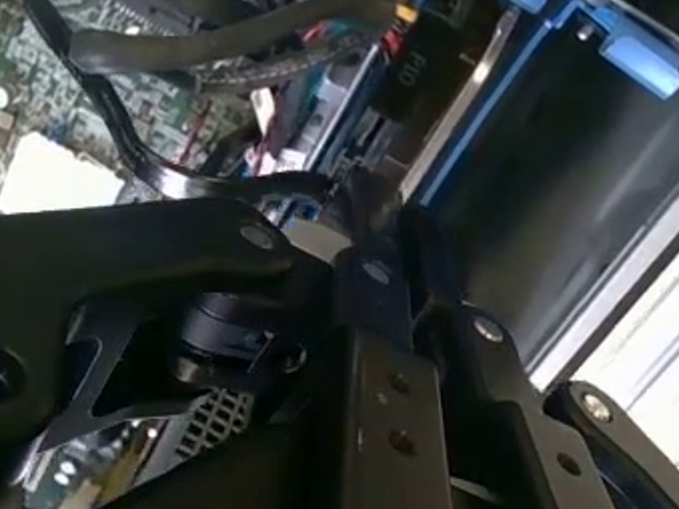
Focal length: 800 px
Checking: how far is the spot at pixel (171, 89) from my camera right now?
Options: 60.4 centimetres | 31.3 centimetres
31.3 centimetres
I want to know how far the spot at pixel (473, 51) is from the camera.
Options: 32.2 centimetres | 16.7 centimetres | 8.7 centimetres | 62.1 centimetres
16.7 centimetres
Estimate the camera's range to the spot at pixel (367, 237).
Options: 27.6 centimetres | 13.8 centimetres
13.8 centimetres
How far is the spot at pixel (473, 51) away from the spot at pixel (187, 85)?
Options: 29.1 centimetres | 17.0 centimetres | 10.0 centimetres | 49.6 centimetres
17.0 centimetres
With the spot at pixel (339, 355) as zero, what's the depth of the spot at pixel (187, 85)?
Options: 54.0 centimetres | 33.9 centimetres | 21.3 centimetres | 13.4 centimetres
21.3 centimetres
